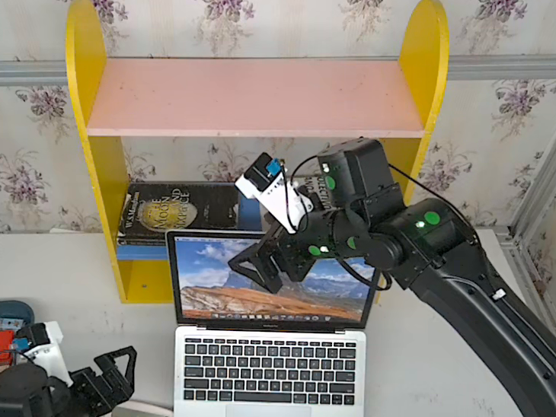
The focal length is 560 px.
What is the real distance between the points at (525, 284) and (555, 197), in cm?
19.5
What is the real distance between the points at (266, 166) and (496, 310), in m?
0.284
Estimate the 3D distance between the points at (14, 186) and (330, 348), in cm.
75.7
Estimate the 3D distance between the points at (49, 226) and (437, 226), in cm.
95.4
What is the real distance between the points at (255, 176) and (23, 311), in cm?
59.0
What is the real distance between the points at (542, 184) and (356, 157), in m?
0.803
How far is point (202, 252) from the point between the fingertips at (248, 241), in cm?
6.8
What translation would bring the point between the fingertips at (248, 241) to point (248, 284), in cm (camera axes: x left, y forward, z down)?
-0.1, 7.0, 5.7
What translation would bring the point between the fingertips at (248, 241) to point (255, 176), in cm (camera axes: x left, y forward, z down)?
-0.5, -12.2, -6.4
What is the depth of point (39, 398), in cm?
59.8
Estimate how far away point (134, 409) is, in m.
0.916
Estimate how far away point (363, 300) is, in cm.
83.1
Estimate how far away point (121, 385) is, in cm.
70.3
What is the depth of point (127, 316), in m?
1.087
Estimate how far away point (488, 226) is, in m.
1.282
